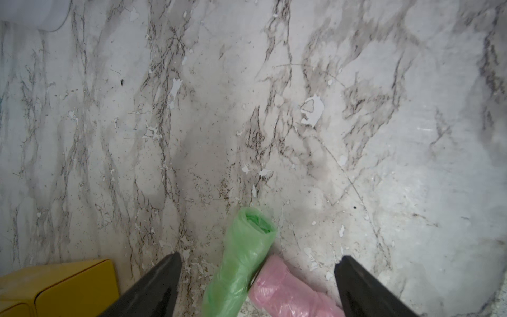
Distance from the fingertips to the loose green roll near <244, 255>: 60 mm.
Along where the gripper points, the separation between its tips and the pink roll near <288, 296> is 24 mm.
The left/right gap between the gripper fingers and the pink roll near <288, 296> measures 27 mm to the right.
